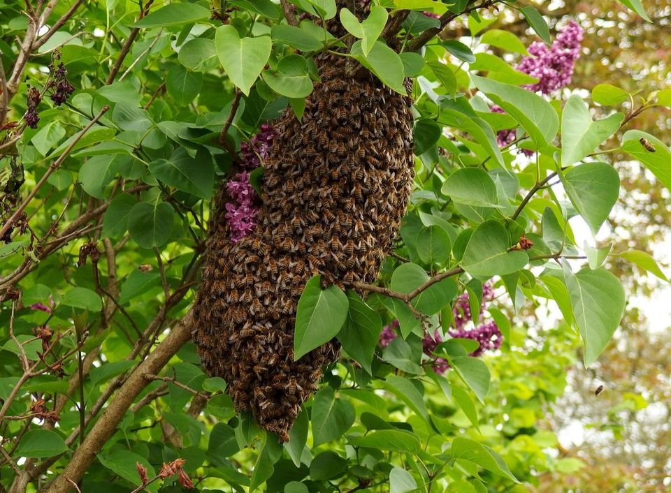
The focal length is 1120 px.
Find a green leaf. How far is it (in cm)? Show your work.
Location: (595, 307)
Endpoints: (591, 269), (595, 359)
Apparent size = sqrt((595 - 591)^2 + (359 - 269)^2) = 90 px
Physical size: about 9.5 cm
Distance from the camera = focal length * physical size / apparent size = 1120 * 9.5 / 90 = 118.2 cm
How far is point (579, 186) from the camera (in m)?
1.181
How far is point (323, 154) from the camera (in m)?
1.286
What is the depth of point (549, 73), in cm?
173.7
